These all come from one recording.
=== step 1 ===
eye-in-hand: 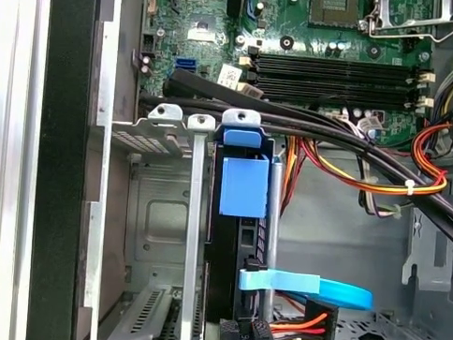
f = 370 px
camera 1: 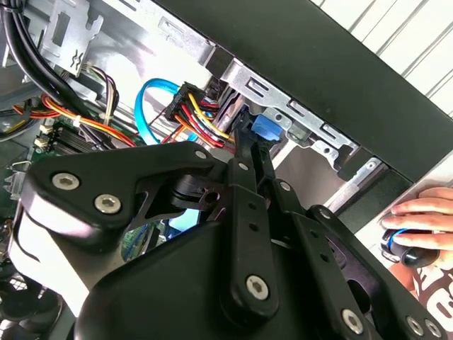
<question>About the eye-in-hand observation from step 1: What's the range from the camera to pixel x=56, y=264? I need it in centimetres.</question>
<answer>~14.5 cm</answer>
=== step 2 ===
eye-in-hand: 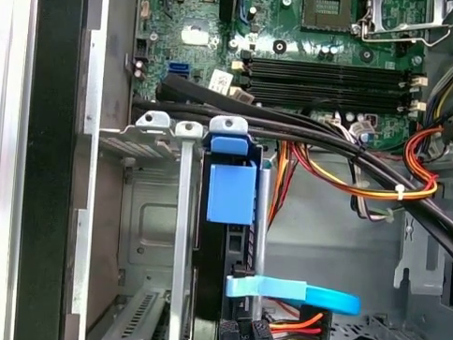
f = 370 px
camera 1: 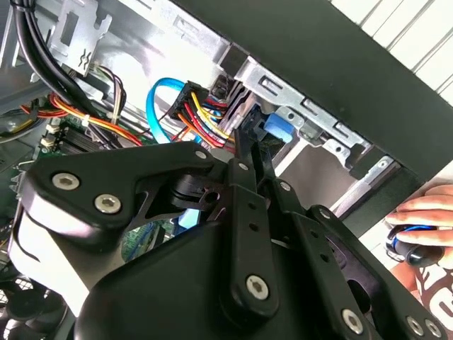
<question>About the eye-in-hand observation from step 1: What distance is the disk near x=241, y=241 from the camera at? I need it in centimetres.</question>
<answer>~17.0 cm</answer>
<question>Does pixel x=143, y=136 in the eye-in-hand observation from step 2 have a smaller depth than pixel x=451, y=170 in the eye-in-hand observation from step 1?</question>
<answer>yes</answer>
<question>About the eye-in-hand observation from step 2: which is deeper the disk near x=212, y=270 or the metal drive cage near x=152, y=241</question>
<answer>the metal drive cage</answer>
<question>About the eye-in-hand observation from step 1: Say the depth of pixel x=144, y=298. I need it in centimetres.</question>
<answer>~27.4 cm</answer>
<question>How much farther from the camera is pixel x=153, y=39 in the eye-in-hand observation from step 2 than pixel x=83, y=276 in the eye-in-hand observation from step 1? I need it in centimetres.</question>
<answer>16.1 cm</answer>
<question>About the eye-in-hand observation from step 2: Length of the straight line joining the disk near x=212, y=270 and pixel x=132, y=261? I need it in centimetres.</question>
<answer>~16.7 cm</answer>
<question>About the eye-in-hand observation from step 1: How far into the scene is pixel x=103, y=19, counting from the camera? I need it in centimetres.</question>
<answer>~15.7 cm</answer>
